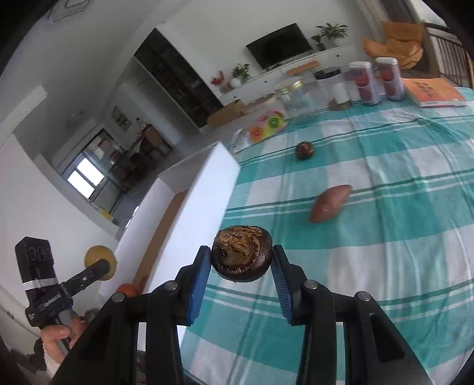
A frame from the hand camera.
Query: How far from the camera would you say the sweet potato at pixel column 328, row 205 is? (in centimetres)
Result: I'd say 23.4 centimeters.
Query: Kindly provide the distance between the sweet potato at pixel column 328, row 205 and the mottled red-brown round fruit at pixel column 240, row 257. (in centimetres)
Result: It comes to 18.1 centimeters.
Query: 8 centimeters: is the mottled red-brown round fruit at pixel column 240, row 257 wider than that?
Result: no
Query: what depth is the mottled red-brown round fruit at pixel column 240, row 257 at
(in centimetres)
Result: Maybe 10.5 centimeters.
